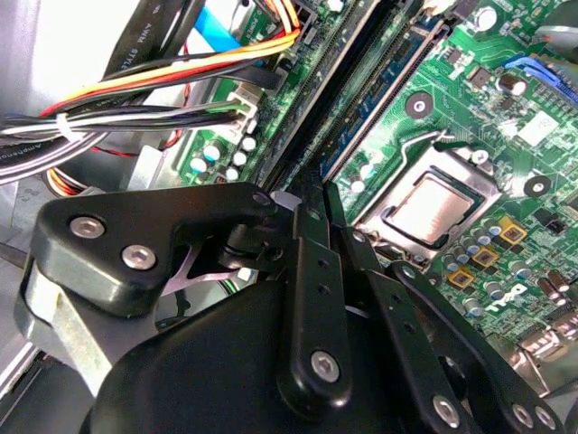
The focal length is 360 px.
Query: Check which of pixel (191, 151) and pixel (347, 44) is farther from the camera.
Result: pixel (191, 151)
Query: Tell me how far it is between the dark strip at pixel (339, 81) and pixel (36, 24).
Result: 5.7 in
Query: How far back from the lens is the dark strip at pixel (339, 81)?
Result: 6.0 in
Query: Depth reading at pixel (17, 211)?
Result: 6.0 in
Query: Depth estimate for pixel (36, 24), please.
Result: 6.5 in
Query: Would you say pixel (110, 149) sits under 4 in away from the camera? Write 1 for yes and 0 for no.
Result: 0
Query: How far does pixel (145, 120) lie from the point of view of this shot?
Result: 4.6 in
